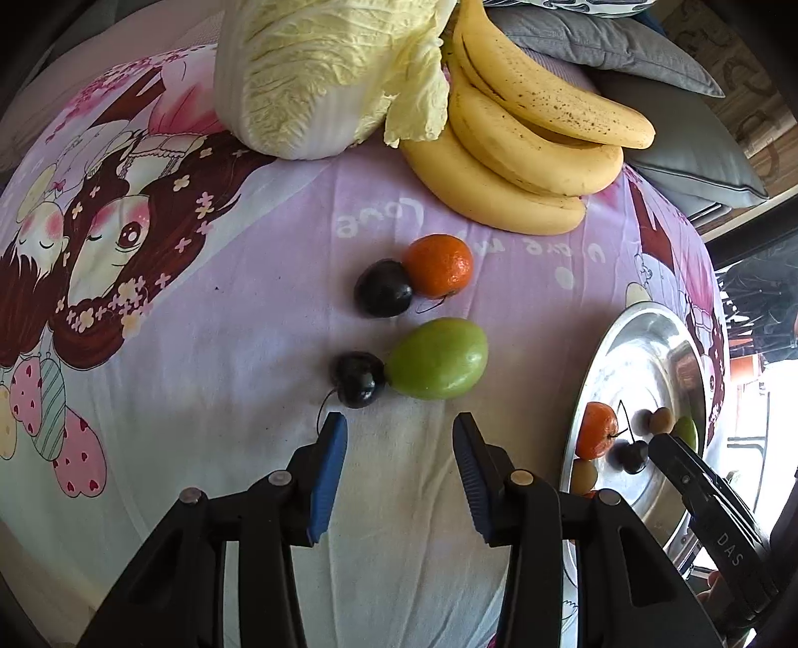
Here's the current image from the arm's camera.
1. Am I right that the green fruit at x=442, y=358 is wider than 0.8 in? Reply YES or NO.
YES
2. Length of the straight line joining the green fruit at x=442, y=358 and the small tan round fruit at x=583, y=473 (inches)?
4.9
